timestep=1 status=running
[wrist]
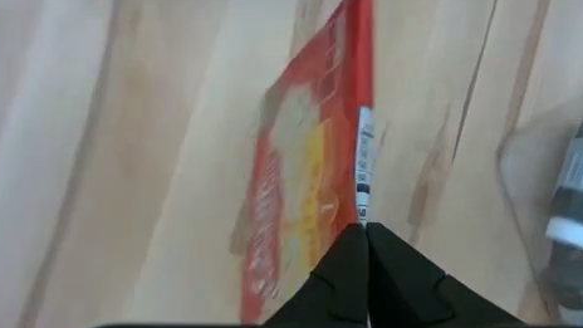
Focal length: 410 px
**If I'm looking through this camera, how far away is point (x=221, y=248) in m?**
Around 0.249m

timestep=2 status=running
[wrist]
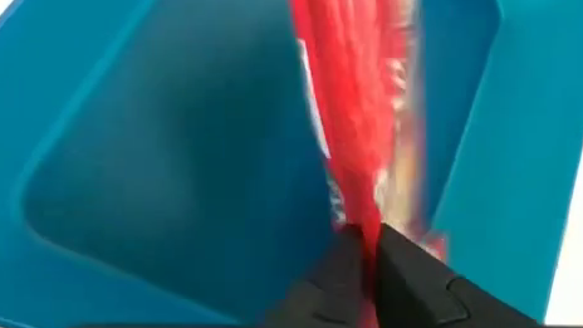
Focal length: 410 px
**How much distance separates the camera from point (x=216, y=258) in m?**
Around 0.164m

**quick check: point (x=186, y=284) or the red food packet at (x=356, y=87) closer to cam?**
The red food packet at (x=356, y=87)

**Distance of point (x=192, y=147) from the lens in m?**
Around 0.163m

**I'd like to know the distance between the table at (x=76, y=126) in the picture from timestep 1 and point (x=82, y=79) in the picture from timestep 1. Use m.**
Around 0.026m

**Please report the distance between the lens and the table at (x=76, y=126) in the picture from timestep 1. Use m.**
Around 0.233m

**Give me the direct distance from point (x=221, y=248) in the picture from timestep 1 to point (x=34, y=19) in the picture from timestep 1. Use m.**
Around 0.160m

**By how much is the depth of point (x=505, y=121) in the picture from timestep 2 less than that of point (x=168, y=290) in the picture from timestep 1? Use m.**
0.038m

